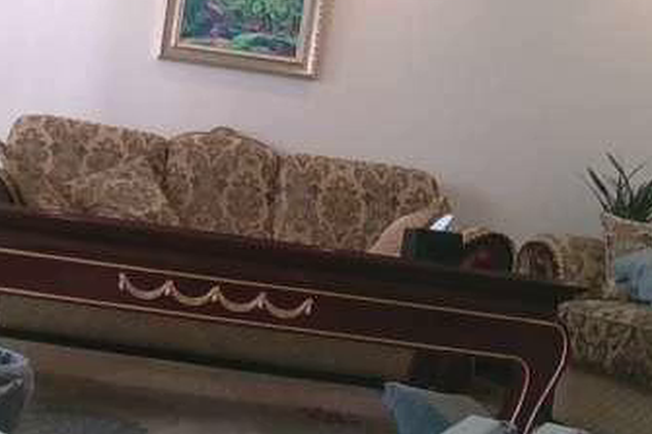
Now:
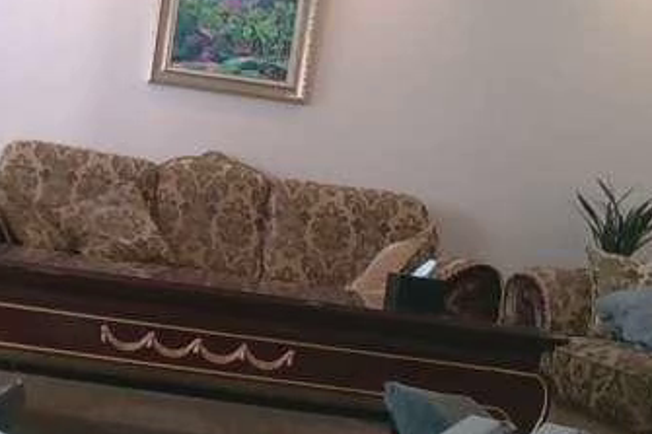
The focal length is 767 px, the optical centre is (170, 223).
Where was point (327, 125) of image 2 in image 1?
[337, 101]
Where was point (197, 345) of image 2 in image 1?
[216, 293]
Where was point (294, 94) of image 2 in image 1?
[304, 70]
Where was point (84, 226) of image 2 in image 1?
[95, 198]
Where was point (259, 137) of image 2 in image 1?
[269, 113]
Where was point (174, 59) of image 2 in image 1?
[183, 35]
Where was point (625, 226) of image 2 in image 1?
[636, 201]
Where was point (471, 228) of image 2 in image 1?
[483, 201]
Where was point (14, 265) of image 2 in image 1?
[31, 213]
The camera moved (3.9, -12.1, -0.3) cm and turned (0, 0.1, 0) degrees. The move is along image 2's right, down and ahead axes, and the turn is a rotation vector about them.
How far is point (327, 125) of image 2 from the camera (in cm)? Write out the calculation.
Match in image 1: (337, 101)
Lens distortion: small
Corrected for the turn = (337, 101) rotated by (0, -0.1, 0) degrees = (336, 101)
Parallax in y = 101 − 125 = -24 px
Pixels from centre = 101 − 223 = -122 px
Depth = (focal length × move down − pixels from centre × move ahead) ÷ parallax = (767 × (-12.1) − (-122) × (-0.3)) ÷ (-24) = (-9280.7 − 36.6) ÷ (-24) = -9317.3 ÷ (-24) = 388.2 cm
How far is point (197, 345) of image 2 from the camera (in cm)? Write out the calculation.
Match in image 1: (216, 293)
Lens distortion: small
Corrected for the turn = (216, 293) rotated by (0, -0.1, 0) degrees = (215, 293)
Parallax in y = 293 − 345 = -52 px
Pixels from centre = 293 − 223 = 70 px
Depth = (focal length × move down − pixels from centre × move ahead) ÷ parallax = (767 × (-12.1) − 70 × (-0.3)) ÷ (-52) = (-9280.7 − (-21)) ÷ (-52) = -9259.7 ÷ (-52) = 178.1 cm
